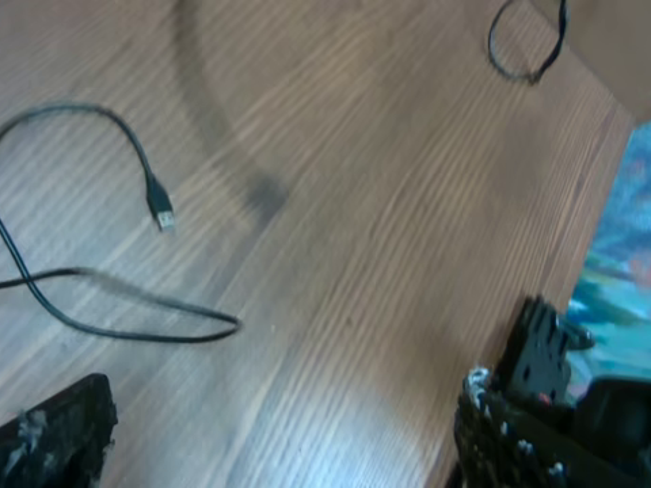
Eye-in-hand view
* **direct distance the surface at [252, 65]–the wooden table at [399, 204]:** 21 centimetres.
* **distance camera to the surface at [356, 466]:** 39 centimetres.
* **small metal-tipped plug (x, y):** [166, 214]
